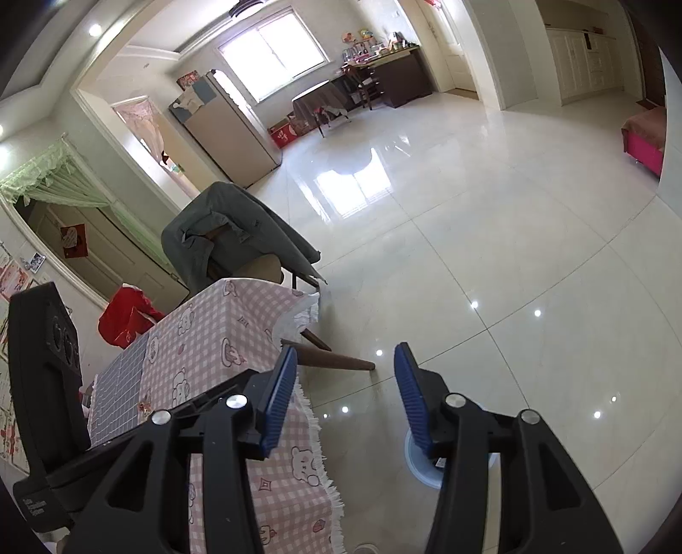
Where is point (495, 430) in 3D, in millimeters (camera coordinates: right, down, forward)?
(49, 47, 65)

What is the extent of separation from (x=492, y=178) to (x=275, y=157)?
2.989 metres

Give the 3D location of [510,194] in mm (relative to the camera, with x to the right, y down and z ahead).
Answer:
(927, -508, 1184)

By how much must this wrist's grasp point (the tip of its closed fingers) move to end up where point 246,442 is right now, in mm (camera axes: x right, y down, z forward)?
(-30, 9, -66)

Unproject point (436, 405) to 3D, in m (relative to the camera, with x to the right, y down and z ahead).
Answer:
(0.032, 0.041, 0.078)

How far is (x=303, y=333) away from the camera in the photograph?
112.0 centimetres

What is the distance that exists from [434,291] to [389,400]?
0.501 m

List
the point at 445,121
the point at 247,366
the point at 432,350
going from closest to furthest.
the point at 247,366 → the point at 432,350 → the point at 445,121

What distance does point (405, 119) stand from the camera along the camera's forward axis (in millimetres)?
2415

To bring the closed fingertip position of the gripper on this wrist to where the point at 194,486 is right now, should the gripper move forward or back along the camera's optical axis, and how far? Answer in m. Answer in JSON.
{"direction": "forward", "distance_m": 0.118}

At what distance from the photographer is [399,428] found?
83.1 cm

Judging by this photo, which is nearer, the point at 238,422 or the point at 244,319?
the point at 238,422

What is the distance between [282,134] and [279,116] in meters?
0.424

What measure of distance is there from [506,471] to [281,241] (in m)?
1.104

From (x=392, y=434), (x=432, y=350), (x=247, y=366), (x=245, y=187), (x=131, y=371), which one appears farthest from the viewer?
(x=245, y=187)

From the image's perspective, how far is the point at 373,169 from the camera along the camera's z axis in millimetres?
1990

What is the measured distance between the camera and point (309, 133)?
3.765m

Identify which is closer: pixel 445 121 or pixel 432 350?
pixel 432 350

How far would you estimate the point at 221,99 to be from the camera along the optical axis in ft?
7.976

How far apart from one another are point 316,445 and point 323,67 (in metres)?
4.905

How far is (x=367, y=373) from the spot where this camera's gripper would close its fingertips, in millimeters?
959

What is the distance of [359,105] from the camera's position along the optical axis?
3.411 metres

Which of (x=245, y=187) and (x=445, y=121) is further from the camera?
(x=245, y=187)

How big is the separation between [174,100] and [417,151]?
3376 millimetres

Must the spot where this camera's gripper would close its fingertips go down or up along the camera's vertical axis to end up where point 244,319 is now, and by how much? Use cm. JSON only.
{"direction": "down", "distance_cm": 2.9}

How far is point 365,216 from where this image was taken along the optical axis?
165.1 cm

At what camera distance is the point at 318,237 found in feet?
5.794
